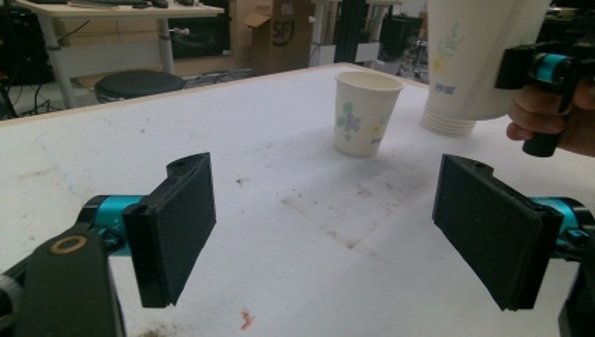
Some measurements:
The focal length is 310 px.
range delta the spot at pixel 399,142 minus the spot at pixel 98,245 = 329 mm
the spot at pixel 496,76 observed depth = 185 mm
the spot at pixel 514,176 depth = 341 mm
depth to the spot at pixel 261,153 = 334 mm
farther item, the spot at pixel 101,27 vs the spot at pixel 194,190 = the spot at pixel 101,27
